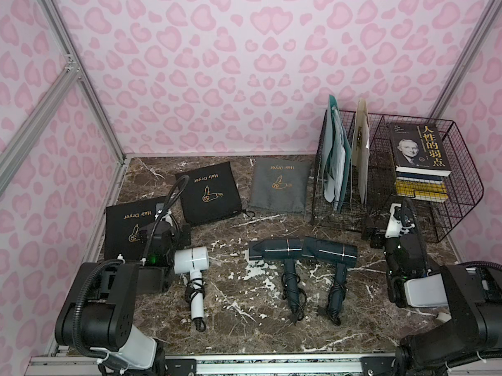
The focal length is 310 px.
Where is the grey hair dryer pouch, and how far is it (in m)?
(277, 184), 1.135 m
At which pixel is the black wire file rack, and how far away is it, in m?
(412, 175), 0.888 m
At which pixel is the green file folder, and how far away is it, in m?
(337, 177), 0.921 m
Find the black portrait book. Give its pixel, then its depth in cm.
(417, 148), 93.5 cm
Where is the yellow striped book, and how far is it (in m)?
(429, 187), 0.972 m
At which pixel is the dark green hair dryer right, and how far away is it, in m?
(344, 254), 0.893 m
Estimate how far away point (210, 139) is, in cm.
122.3
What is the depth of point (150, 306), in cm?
86.8
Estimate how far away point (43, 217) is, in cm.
84.5
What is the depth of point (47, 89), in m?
0.851
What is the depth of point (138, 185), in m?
1.145
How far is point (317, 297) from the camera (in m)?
0.875
